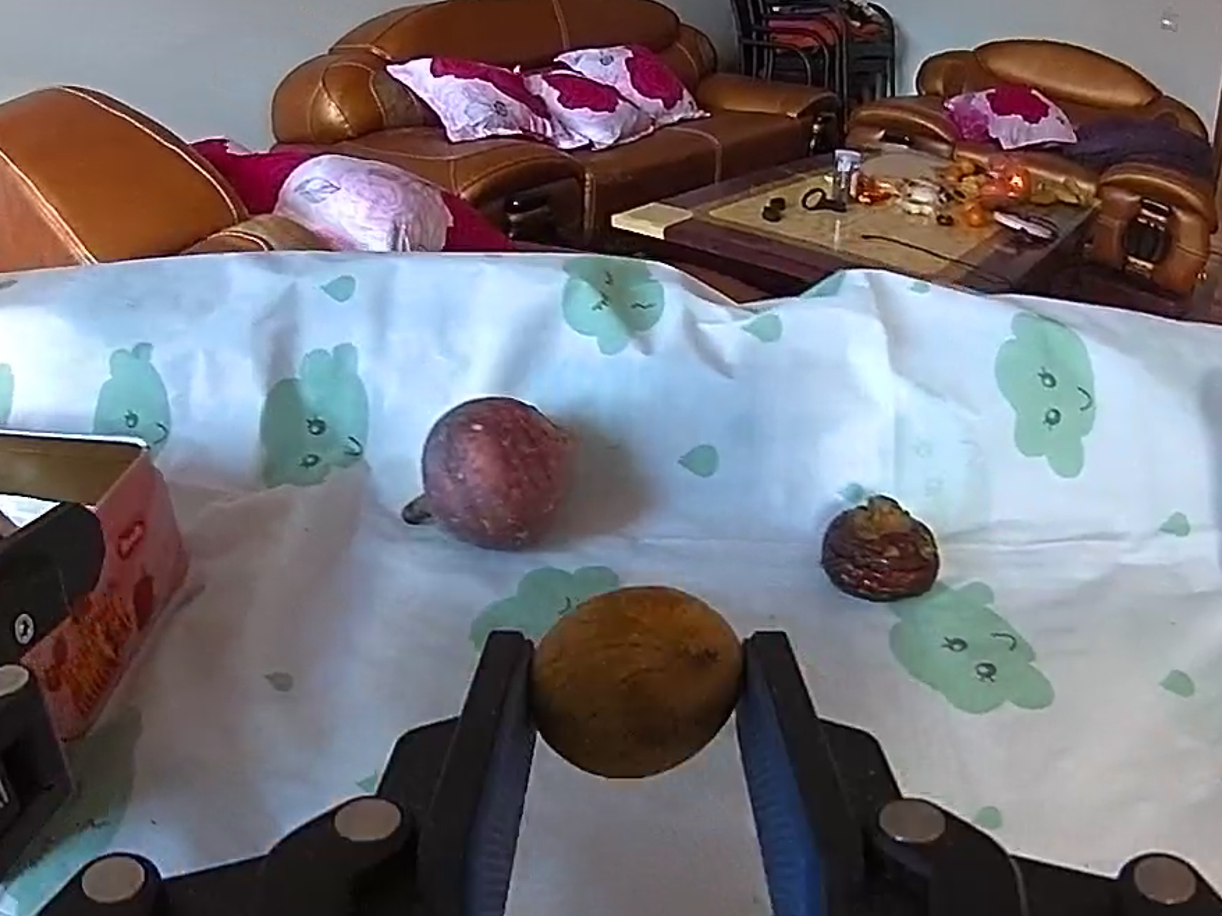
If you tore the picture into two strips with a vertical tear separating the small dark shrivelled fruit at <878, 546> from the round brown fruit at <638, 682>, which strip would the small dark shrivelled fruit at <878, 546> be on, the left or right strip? Right.
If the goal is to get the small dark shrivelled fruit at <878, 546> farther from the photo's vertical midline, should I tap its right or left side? Left.
